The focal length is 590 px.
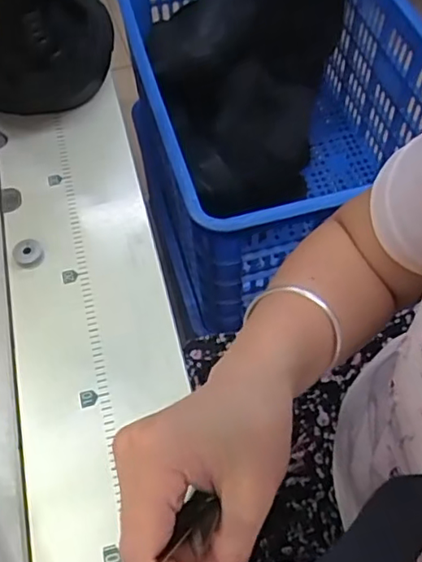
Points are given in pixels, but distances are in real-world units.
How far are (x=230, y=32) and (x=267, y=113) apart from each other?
14.9 cm

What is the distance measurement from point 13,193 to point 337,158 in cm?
73.9

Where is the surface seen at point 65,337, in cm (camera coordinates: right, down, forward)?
(-10.4, 4.0, 42.0)

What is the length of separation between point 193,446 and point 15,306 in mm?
241

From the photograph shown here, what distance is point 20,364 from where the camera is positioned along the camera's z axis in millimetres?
408

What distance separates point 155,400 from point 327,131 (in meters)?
0.89

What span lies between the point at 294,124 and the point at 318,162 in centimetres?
8.7

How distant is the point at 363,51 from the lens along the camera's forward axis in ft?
3.27

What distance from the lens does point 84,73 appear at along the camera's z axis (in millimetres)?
490

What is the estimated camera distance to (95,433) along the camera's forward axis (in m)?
0.38

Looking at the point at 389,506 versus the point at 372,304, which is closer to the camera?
the point at 389,506

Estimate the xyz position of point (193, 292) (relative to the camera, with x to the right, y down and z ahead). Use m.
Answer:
(-0.028, 0.019, 0.971)

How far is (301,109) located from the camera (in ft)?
3.45

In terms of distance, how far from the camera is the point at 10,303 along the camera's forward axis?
17.10 inches

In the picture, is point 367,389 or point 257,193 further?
point 257,193

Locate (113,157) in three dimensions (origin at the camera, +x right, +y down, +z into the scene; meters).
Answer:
(-0.084, -0.107, 0.506)

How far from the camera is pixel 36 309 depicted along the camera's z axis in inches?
17.00

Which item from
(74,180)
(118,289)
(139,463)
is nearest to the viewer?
(139,463)

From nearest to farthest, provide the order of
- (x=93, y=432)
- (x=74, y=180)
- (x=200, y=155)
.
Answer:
(x=93, y=432), (x=74, y=180), (x=200, y=155)

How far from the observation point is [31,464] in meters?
0.38

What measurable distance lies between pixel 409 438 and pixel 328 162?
82.9 cm

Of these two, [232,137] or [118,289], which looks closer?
[118,289]

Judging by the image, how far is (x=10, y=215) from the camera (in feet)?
1.57
